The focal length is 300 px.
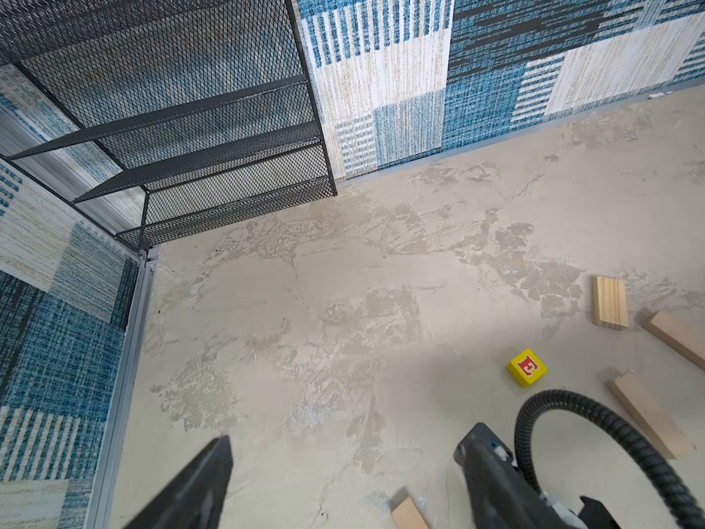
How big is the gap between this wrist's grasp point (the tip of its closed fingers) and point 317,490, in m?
0.310

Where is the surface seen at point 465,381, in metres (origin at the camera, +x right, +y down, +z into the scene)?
(0.138, 0.133, 0.370)

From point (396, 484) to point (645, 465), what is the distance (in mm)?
259

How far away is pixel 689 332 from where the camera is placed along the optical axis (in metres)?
0.348

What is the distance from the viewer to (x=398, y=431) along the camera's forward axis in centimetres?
35.5

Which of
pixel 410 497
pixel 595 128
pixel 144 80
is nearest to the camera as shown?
pixel 410 497

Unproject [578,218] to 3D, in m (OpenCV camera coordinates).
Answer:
(0.345, -0.067, 0.457)

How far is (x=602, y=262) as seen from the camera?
0.417 meters

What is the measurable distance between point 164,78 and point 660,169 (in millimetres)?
764

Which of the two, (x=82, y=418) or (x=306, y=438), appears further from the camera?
(x=82, y=418)

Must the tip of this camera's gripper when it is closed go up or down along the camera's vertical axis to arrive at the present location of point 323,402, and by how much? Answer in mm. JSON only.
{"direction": "down", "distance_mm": 116}

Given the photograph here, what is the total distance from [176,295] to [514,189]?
0.596 m

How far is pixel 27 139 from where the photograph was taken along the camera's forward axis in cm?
41.0

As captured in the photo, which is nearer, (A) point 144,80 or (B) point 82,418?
(A) point 144,80

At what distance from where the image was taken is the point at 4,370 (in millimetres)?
348

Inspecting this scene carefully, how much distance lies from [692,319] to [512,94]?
409mm

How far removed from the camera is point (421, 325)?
0.412 meters

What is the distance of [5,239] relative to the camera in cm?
37.9

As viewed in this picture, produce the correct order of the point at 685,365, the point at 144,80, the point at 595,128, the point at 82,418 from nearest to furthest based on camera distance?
the point at 685,365, the point at 144,80, the point at 82,418, the point at 595,128

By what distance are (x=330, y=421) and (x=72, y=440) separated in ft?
1.193

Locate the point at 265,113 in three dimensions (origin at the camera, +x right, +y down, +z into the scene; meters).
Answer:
(-0.137, -0.222, 0.457)

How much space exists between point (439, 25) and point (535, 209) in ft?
0.979

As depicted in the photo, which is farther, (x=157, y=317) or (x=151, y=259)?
(x=151, y=259)

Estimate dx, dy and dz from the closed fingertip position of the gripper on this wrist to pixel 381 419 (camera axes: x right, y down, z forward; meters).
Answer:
(0.037, 0.126, 0.267)

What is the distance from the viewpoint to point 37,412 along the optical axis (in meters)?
0.374

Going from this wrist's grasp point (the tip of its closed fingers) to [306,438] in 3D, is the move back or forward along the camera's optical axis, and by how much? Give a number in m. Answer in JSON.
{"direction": "forward", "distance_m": 0.271}

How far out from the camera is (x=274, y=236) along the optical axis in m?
0.532
